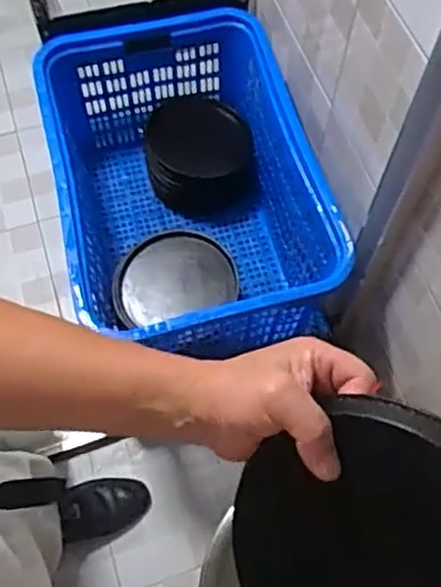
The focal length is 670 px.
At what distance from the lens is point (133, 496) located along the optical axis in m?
1.385

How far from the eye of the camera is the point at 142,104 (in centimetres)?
143.7

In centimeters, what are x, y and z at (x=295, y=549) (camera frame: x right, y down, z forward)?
(5.2, 17.2, 47.4)

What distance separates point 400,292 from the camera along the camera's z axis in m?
1.078

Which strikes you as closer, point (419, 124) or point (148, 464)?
point (419, 124)

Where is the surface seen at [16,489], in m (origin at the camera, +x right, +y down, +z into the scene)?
(-0.175, 0.166, 0.601)

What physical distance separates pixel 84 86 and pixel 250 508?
1069mm

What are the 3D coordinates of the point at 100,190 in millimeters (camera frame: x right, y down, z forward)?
(-267, -230, 1473)

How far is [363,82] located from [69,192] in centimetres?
52.0

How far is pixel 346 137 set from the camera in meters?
1.165

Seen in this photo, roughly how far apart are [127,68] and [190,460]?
2.693 feet

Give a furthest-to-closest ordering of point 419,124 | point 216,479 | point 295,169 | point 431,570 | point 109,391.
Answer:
point 216,479 > point 295,169 > point 419,124 > point 109,391 > point 431,570

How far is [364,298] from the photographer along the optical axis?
45.93 inches

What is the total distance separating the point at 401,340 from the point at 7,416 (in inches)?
30.23

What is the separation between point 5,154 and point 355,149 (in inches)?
35.50

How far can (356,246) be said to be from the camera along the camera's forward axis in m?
1.113

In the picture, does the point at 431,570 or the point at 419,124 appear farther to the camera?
the point at 419,124

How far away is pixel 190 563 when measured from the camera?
1.341 metres

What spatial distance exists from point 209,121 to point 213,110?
2.8 centimetres

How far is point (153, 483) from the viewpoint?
141.1cm

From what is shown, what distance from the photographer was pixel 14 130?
64.63 inches

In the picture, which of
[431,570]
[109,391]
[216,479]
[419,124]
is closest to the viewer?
[431,570]

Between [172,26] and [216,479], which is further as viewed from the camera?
[216,479]
